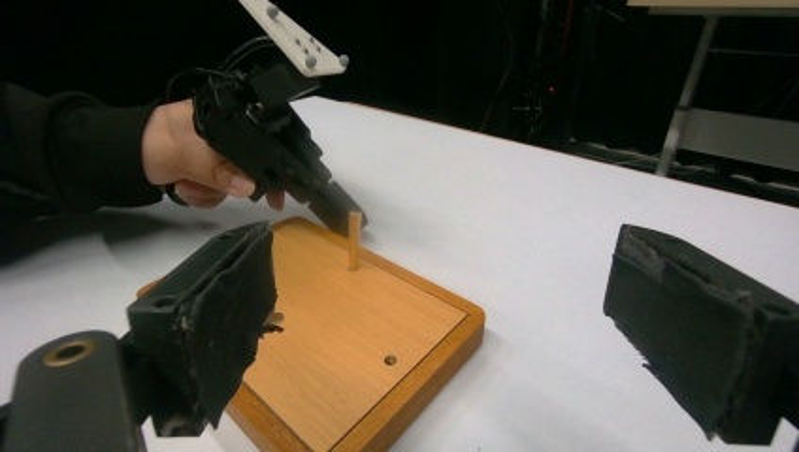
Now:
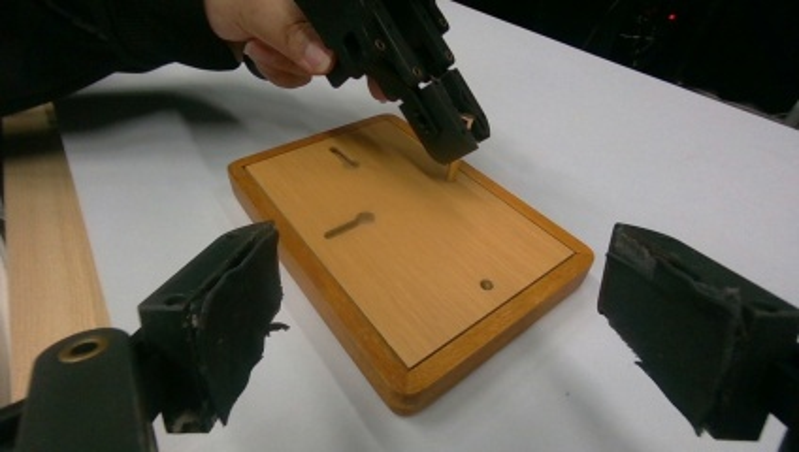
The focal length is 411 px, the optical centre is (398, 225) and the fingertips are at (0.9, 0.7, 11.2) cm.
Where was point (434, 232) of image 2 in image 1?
[340, 320]
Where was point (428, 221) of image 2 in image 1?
[334, 310]
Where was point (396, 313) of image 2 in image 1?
[307, 405]
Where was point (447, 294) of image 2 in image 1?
[354, 377]
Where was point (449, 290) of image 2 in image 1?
[356, 373]
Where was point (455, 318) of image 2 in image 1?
[363, 398]
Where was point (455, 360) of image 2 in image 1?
[363, 440]
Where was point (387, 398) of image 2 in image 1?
out of view
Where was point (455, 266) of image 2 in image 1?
[360, 348]
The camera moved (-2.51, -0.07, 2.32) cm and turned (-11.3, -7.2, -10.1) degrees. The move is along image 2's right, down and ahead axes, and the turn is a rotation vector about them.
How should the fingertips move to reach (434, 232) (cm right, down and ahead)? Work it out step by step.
In image 1: (340, 320)
Lens distortion: small
Corrected for the turn = (340, 320) rotated by (11.3, 7.2, 10.1) degrees = (384, 230)
Shift in x = 384 − 434 = -50 px
Pixels from centre = 384 − 398 = -14 px
Depth = (focal length × move right − pixels from centre × move ahead) / shift = (411 × (-2.51) − (-14) × 2.32) / (-50) = (-1031.61 − (-32.48)) / (-50) = -999.13 / (-50) = 20.0 cm
Right of the camera = (x − centre x) × depth / focal length = (434 − 398) × 20.0 / 411 = 1.8 cm
Down from the camera = (y − centre y) × depth / focal length = (232 − 225) × 20.0 / 411 = 0.3 cm
From the fingertips = (right, down, depth) − fingertips = (1.8, 0.3, 20.0) − (0.9, 0.7, 11.2) = (0.9, -0.4, 8.8) cm
Between the fingers? no
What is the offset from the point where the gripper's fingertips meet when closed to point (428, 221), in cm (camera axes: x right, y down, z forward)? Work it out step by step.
In image 1: (334, 310)
Lens distortion: small
Corrected for the turn = (334, 310) rotated by (11.3, 7.2, 10.1) degrees = (380, 220)
Shift in x = 380 − 428 = -48 px
Pixels from centre = 380 − 398 = -18 px
Depth = (focal length × move right − pixels from centre × move ahead) / shift = (411 × (-2.51) − (-18) × 2.32) / (-48) = (-1031.61 − (-41.76)) / (-48) = -989.85 / (-48) = 20.6 cm
Right of the camera = (x − centre x) × depth / focal length = (428 − 398) × 20.6 / 411 = 1.5 cm
Down from the camera = (y − centre y) × depth / focal length = (221 − 225) × 20.6 / 411 = -0.2 cm
From the fingertips = (right, down, depth) − fingertips = (1.5, -0.2, 20.6) − (0.9, 0.7, 11.2) = (0.6, -0.9, 9.4) cm
Between the fingers? no
